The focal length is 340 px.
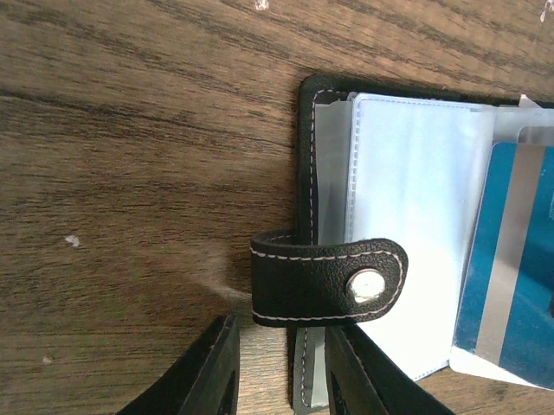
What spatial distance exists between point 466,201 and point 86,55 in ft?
0.387

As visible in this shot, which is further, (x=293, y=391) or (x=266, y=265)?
(x=293, y=391)

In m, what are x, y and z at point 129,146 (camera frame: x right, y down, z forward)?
(-0.035, -0.015, 0.078)

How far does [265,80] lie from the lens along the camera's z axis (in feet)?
0.289

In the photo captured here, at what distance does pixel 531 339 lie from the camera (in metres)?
0.117

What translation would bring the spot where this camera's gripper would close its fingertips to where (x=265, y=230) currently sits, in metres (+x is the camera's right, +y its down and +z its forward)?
(-0.005, -0.029, 0.001)

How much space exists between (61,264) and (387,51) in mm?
105

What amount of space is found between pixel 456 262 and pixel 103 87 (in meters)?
0.121

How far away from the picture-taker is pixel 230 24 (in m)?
0.082

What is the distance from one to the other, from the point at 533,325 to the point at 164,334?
122 mm

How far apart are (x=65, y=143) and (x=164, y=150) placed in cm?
2.1

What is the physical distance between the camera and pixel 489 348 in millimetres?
123

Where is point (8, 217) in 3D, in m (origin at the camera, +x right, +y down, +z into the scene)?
(-0.058, 0.001, 0.071)

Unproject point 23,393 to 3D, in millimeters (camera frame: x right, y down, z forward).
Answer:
(-60, 43, 79)

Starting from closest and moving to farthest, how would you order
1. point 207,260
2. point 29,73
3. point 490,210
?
1. point 29,73
2. point 207,260
3. point 490,210

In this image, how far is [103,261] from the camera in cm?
8.0

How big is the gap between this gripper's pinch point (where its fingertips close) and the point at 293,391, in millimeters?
27

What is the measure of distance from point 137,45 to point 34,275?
5.6cm

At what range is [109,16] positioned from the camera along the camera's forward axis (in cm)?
7.2

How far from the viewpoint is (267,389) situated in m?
0.106

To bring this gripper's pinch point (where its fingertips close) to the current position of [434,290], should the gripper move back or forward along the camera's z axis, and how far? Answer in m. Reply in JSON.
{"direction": "forward", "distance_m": 0.022}

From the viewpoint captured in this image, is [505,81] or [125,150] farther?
[505,81]

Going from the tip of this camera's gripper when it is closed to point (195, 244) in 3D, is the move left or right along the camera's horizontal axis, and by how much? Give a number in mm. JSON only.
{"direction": "left", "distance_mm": 23}

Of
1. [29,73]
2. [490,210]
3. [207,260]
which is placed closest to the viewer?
[29,73]

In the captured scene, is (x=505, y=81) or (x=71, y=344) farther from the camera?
(x=505, y=81)

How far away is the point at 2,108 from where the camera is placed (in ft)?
0.222

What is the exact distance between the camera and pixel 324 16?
9.2cm
